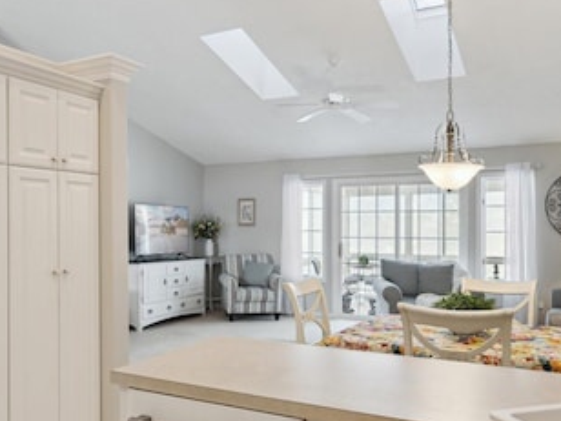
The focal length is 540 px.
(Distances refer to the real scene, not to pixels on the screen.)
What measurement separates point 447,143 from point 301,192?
15.8ft

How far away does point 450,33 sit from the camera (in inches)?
170

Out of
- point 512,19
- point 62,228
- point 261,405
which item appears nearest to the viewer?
point 261,405

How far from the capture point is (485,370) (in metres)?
1.49

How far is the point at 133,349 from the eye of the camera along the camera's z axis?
561cm

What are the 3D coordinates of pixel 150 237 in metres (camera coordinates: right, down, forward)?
(-1.75, 0.37, 7.13)

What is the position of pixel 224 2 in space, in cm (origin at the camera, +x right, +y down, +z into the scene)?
(-46, -168, 443)

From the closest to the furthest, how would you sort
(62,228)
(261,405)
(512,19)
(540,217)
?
(261,405), (62,228), (512,19), (540,217)

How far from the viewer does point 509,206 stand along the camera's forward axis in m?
6.68

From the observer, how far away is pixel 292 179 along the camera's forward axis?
7.91 metres

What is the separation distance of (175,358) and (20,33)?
4.82m

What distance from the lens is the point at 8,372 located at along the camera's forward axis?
232cm

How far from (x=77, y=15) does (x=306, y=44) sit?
207cm

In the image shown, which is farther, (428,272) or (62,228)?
(428,272)

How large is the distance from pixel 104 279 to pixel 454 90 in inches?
158

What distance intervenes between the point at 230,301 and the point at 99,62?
4.80m

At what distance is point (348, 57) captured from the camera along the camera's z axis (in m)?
5.03

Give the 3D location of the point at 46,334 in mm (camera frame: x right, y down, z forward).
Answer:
(-1126, 596, 2515)

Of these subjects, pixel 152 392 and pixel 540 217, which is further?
pixel 540 217

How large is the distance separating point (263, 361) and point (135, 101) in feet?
18.5

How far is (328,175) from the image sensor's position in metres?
7.83

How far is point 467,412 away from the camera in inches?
44.2

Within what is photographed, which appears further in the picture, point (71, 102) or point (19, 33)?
point (19, 33)
